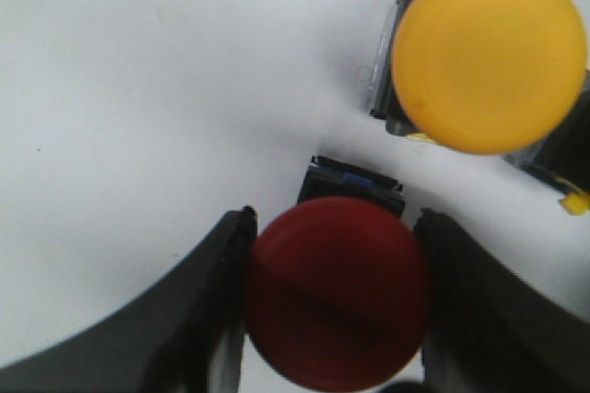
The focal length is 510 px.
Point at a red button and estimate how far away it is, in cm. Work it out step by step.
Position in the image: (337, 295)
Edges: (246, 287), (428, 302)
Apparent size = √((428 − 246)² + (302 − 287)²) = 183 px
True size ≈ 3.7 cm
Distance = focal length × true size ÷ apparent size = 510 × 3.7 ÷ 183 = 10.3 cm
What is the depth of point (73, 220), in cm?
17.5
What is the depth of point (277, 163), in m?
0.177
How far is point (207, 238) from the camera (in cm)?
10.6
